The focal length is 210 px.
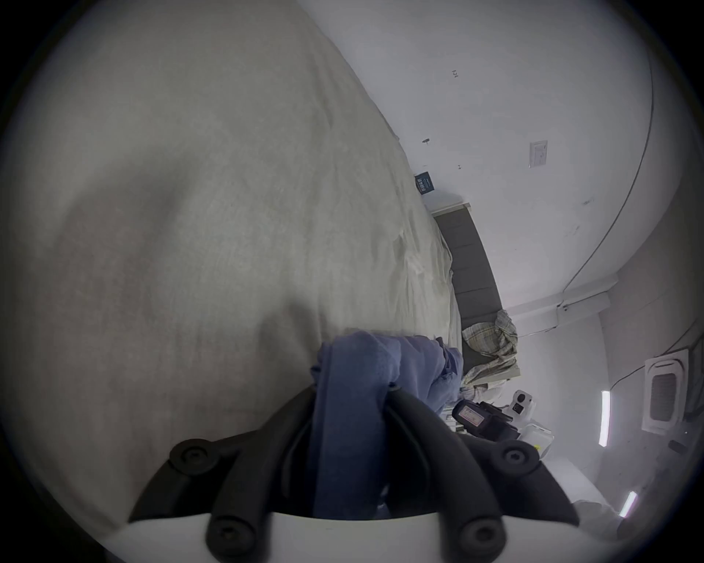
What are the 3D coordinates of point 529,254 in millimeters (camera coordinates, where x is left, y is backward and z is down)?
(-2181, -1958, -344)

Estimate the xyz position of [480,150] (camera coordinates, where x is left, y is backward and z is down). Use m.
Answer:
(-0.798, -0.968, -0.815)

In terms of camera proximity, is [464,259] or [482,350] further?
[464,259]

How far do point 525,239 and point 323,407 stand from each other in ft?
8.407

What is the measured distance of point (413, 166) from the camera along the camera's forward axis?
1.139 meters

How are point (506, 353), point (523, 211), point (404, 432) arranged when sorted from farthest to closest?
point (523, 211)
point (506, 353)
point (404, 432)

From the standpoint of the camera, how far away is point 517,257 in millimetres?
2038

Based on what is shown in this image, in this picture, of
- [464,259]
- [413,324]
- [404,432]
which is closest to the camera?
[404,432]

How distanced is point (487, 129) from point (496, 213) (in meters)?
0.816

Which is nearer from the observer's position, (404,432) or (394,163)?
(404,432)

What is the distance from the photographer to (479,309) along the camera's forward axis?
101.7cm

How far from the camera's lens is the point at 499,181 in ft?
3.792

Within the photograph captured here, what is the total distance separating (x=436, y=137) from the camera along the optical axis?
938mm

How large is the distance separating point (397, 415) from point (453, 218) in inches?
60.21

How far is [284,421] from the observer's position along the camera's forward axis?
0.061 metres

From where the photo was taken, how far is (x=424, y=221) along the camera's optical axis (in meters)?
0.775

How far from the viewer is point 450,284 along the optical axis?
1.078 m

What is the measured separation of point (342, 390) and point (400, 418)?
0.024 meters

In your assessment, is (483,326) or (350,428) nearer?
(350,428)

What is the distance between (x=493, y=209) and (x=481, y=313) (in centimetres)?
99.0

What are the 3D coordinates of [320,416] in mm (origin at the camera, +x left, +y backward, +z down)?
(12, -67, 50)

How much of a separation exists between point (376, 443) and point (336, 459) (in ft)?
0.053

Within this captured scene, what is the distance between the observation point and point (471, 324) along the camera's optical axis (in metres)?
1.007
